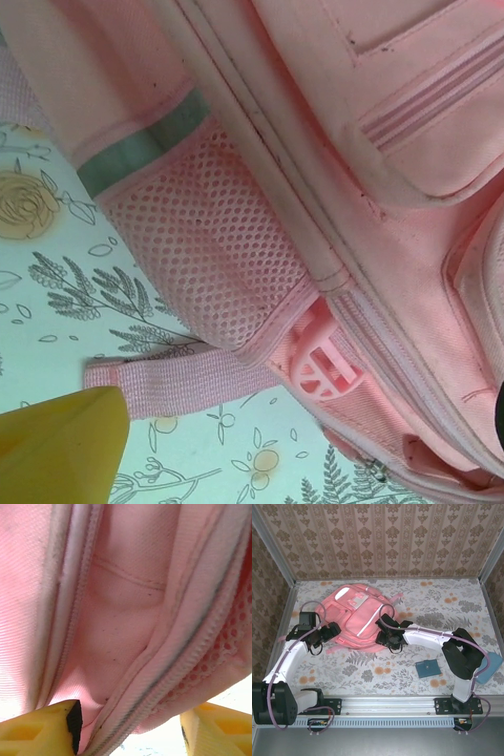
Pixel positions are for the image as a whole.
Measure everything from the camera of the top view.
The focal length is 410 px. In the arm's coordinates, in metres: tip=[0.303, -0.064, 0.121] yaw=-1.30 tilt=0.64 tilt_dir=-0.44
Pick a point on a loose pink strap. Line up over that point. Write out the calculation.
Loose pink strap: at (166, 380)
Going straight down, the gripper lands at: (247, 356)
Gap right in the image ≈ -0.020 m
Gap up in the image ≈ -0.020 m
Image right, in the arm's axes = (cos(yaw), sin(yaw)) = (cos(-1.30), sin(-1.30)) = (0.267, -0.964)
Image up, in the arm's axes = (-sin(yaw), cos(yaw)) = (0.964, 0.267)
Move = gap right · image right + gap up · image up = -0.020 · (0.267, -0.964) + (-0.020) · (0.964, 0.267) = (-0.025, 0.014) m
New position = tip + move = (0.303, -0.064) + (-0.025, 0.014) = (0.278, -0.050) m
Length of the move = √((-0.025)² + 0.014²) = 0.029 m
Lined up already (within 0.02 m)? 0.029 ≥ 0.02, so no
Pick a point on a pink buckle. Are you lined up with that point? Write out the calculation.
Pink buckle: at (330, 362)
Going straight down, the gripper lands at: (247, 356)
Gap right in the image ≈ 0.036 m
Gap up in the image ≈ -0.008 m
Image right, in the arm's axes = (cos(yaw), sin(yaw)) = (cos(-1.30), sin(-1.30)) = (0.267, -0.964)
Image up, in the arm's axes = (-sin(yaw), cos(yaw)) = (0.964, 0.267)
Move = gap right · image right + gap up · image up = 0.036 · (0.267, -0.964) + (-0.008) · (0.964, 0.267) = (0.002, -0.037) m
New position = tip + move = (0.303, -0.064) + (0.002, -0.037) = (0.305, -0.101) m
Length of the move = √(0.002² + (-0.037)²) = 0.037 m
Lined up (within 0.02 m)? 0.037 ≥ 0.02, so no
